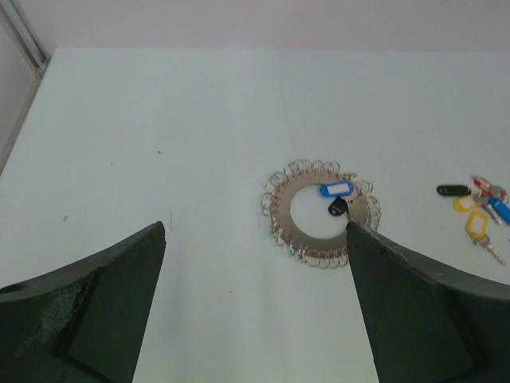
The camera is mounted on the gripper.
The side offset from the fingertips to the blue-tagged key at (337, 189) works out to 11.7 cm right.
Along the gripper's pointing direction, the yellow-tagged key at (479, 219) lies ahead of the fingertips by 16.9 cm.
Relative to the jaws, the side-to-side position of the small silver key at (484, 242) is 31.3 cm right.
